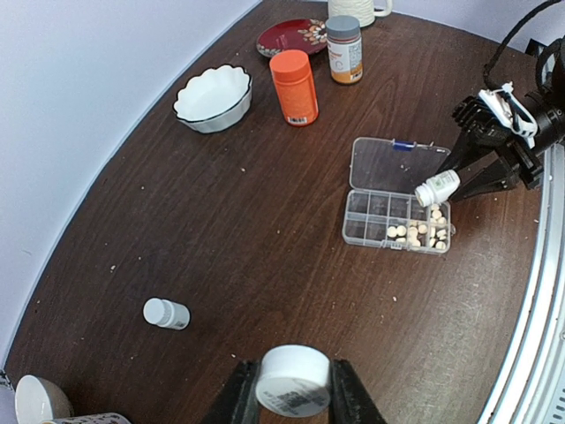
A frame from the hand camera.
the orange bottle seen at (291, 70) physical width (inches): 2.0
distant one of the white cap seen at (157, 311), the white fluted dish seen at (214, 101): white fluted dish
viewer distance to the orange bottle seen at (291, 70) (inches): 13.4
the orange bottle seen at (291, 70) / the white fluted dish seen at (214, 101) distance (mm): 198
